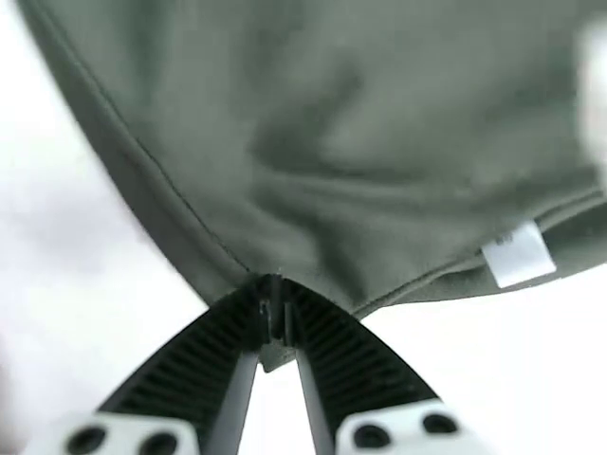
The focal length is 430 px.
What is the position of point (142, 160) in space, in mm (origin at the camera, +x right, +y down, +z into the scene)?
(-48, -20, 127)

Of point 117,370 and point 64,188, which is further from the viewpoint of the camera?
point 117,370

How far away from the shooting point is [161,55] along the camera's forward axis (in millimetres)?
118

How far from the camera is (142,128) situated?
125 millimetres

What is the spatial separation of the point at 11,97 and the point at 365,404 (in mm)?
120

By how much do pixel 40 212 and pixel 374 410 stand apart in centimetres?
11.5

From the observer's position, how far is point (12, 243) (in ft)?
0.453

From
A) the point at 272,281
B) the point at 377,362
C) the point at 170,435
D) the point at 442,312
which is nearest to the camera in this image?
the point at 170,435

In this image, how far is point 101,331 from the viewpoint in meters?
0.156

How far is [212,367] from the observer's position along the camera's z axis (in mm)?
92

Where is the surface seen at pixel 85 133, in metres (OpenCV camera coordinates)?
(-0.062, -0.027, 0.123)

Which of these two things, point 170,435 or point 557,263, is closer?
point 170,435

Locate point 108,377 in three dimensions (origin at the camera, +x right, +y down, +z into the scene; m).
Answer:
(-0.076, 0.058, 0.167)

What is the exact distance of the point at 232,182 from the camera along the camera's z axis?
135 mm

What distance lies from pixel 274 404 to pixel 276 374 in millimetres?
16

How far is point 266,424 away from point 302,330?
0.317ft

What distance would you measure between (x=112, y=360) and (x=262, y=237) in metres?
0.078

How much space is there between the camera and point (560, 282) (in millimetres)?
156

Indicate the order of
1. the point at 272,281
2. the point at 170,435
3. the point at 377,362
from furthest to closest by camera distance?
1. the point at 272,281
2. the point at 377,362
3. the point at 170,435

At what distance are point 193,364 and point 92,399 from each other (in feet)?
0.352

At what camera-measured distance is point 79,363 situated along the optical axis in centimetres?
16.3

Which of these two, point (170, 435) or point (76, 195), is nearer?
point (170, 435)

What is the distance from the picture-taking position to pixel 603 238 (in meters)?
0.146
